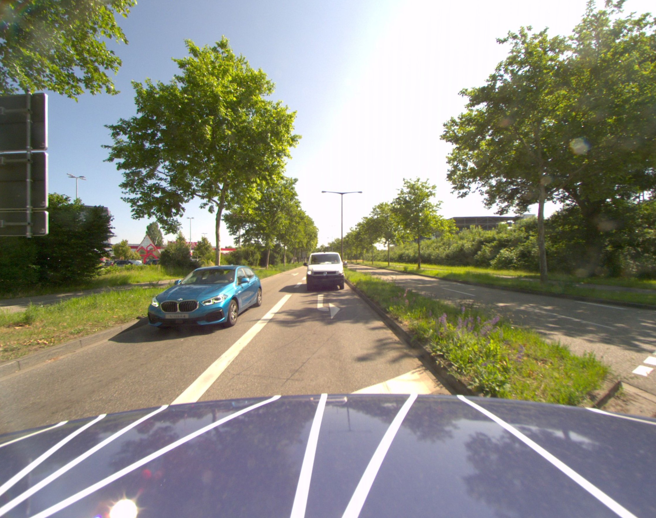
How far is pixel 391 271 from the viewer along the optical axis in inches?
1469

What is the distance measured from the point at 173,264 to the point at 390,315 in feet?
85.0

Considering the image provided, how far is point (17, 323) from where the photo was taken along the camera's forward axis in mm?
6441

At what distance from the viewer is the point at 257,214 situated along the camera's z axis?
31210 mm

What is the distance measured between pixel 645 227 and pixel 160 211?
35.8 m

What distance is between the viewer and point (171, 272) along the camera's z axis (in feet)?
79.1

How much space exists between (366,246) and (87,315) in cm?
6998

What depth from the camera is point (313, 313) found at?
8.06 meters

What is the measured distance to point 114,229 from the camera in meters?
15.6

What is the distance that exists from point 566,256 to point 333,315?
26.2 m

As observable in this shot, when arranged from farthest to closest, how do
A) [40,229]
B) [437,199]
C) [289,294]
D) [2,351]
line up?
[437,199] > [289,294] > [40,229] > [2,351]

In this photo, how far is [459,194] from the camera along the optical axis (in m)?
17.0

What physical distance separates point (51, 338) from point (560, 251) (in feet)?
109

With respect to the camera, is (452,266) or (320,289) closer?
(320,289)

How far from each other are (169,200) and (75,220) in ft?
15.6

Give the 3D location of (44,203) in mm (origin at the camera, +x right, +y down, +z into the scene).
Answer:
(-5864, -1139, 5437)

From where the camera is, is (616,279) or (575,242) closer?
(616,279)

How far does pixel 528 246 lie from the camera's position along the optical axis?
31.7 metres

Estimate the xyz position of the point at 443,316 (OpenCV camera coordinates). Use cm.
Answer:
(291, 144, 669)

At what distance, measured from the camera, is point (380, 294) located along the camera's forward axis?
10.7 metres

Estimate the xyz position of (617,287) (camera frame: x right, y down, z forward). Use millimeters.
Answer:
(17449, 1692, 16159)

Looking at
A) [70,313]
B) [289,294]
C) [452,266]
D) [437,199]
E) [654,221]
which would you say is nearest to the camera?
[70,313]
